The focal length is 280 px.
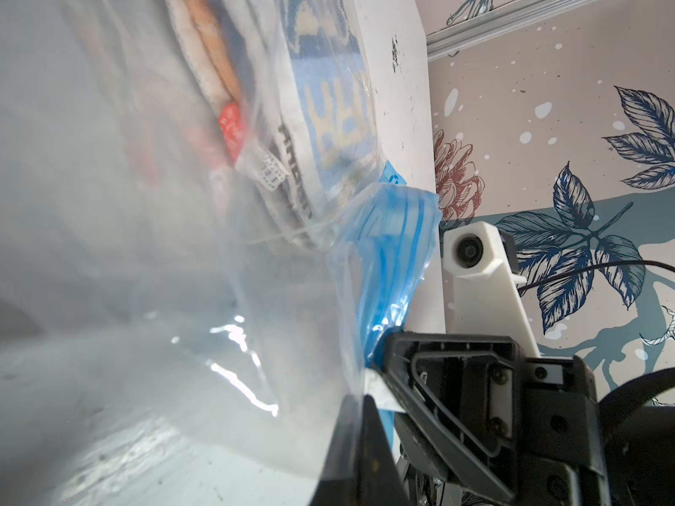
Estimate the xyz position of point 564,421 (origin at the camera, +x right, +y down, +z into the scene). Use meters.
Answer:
(0.103, 0.071, 0.123)

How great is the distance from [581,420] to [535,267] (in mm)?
570

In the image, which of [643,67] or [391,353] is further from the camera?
[643,67]

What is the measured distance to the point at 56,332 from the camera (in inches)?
3.19

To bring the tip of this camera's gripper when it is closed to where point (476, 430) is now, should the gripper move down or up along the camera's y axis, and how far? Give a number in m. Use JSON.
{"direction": "down", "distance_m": 0.028}

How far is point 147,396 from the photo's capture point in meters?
0.10

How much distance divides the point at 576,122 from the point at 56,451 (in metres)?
0.80

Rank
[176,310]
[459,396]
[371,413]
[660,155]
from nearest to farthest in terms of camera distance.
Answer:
[371,413]
[176,310]
[459,396]
[660,155]

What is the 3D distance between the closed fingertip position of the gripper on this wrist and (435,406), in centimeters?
4.2

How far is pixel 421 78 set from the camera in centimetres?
58.1

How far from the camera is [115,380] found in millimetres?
92

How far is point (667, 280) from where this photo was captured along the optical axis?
18.65 inches

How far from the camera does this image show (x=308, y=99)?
16.2 cm

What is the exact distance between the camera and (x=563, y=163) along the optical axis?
0.56m

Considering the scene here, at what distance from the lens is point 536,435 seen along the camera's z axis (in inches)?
4.91

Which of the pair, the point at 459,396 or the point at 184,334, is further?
the point at 459,396

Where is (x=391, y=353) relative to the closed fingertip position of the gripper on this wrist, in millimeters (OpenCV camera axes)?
(15, -12, 15)

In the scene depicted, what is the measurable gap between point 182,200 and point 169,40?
0.05 meters

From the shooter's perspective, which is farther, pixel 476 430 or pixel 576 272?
pixel 576 272

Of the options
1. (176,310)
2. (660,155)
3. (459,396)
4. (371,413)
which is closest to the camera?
(371,413)

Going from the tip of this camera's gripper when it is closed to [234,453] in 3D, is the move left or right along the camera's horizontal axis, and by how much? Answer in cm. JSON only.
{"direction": "left", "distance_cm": 5.1}

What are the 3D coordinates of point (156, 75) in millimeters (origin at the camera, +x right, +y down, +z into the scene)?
(-62, -58, 102)

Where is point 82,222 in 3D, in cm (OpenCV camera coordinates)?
(-7.2, -0.8, 8.5)

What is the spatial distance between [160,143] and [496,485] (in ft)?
0.58

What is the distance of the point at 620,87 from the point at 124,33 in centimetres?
79.1

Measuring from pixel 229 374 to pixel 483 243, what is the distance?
151 millimetres

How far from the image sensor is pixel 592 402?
0.405ft
